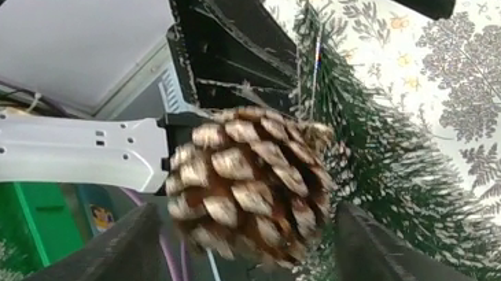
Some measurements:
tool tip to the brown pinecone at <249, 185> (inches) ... 0.5
